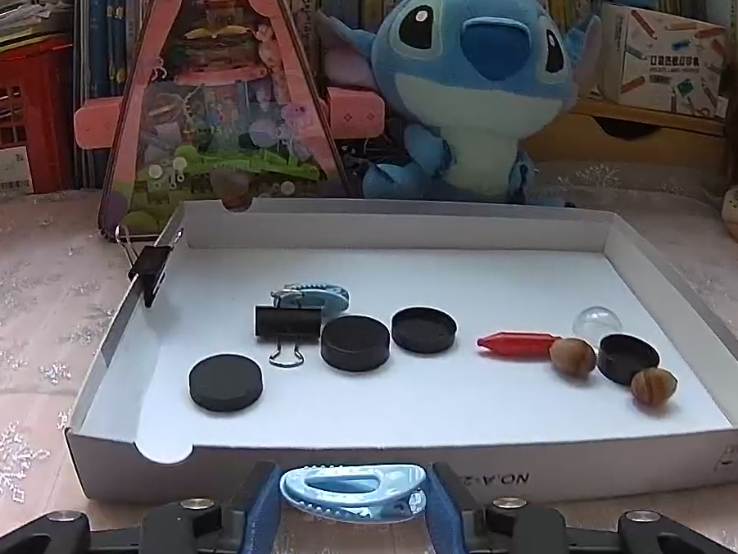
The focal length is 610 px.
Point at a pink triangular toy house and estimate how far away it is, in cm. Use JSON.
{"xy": [218, 59], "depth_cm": 37.8}
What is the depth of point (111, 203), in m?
0.402
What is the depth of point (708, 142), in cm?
51.6
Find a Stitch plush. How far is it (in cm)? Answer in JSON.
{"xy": [467, 84], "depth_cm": 38.1}
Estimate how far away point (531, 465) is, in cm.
21.1
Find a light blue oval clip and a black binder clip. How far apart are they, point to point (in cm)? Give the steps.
Light blue oval clip: pixel (354, 490), depth ~ 14.2 cm
Black binder clip: pixel (285, 322), depth ~ 30.3 cm
Offset in the image plane ~ 5.5 cm
Depth offset = 30.3 - 14.2 = 16.1 cm
Total distance = sqrt(offset in the image plane**2 + depth offset**2) = sqrt(5.5**2 + 16.1**2) = 17.0 cm
